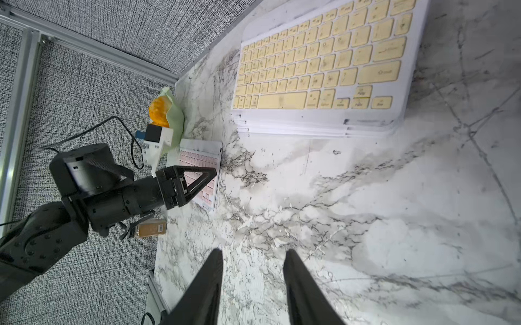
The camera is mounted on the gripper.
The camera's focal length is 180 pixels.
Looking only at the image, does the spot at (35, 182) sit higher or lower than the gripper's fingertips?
higher
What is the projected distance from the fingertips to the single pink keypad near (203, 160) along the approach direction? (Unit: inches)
13.9 in
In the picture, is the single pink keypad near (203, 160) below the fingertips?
no
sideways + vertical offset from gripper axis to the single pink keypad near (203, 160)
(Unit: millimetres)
left by 133 mm and down by 127 mm
